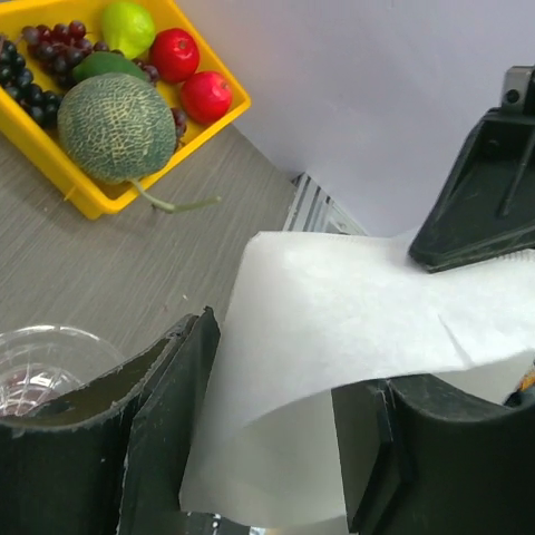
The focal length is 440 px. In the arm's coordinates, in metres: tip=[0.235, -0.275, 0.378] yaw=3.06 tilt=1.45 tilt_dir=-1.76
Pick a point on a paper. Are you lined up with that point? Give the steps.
Paper: at (331, 311)
Spot straight below the gripper: (8, 446)
Gap right in the picture ≈ -0.001 m
Gap up in the picture ≈ -0.006 m (measured parallel to the ground, though from here the point appears above the landing spot)
Picture right, in the arm's axes = (cos(yaw), sin(yaw)) = (cos(3.06), sin(3.06)) = (-0.997, 0.082)
Picture up, in the arm's axes = (-sin(yaw), cos(yaw)) = (-0.082, -0.997)
Move = gap right * picture right + gap up * picture up = -0.001 * (-0.997, 0.082) + (-0.006) * (-0.082, -0.997) = (0.001, 0.006) m
Target = tip + move = (0.235, -0.275) + (0.001, 0.006) = (0.236, -0.269) m
Distance to move = sqrt(0.001^2 + 0.006^2) = 0.006 m
Lined up (within 0.02 m)? 0.006 < 0.02, so yes
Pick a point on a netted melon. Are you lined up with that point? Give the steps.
Netted melon: at (116, 123)
Spot straight below the gripper: (8, 446)
Gap right in the picture ≈ -0.013 m (measured parallel to the ground, though from here the point appears right of the landing spot)
Gap up in the picture ≈ 0.280 m
Picture right, in the arm's axes = (cos(yaw), sin(yaw)) = (cos(3.06), sin(3.06)) = (-0.997, 0.082)
Picture up, in the arm's axes = (-sin(yaw), cos(yaw)) = (-0.082, -0.997)
Move = gap right * picture right + gap up * picture up = -0.013 * (-0.997, 0.082) + 0.280 * (-0.082, -0.997) = (-0.010, -0.280) m
Target = tip + move = (0.235, -0.275) + (-0.010, -0.280) = (0.225, -0.555) m
Distance to move = sqrt((-0.010)^2 + (-0.280)^2) = 0.280 m
Lined up (within 0.02 m)? 0.280 >= 0.02, so no
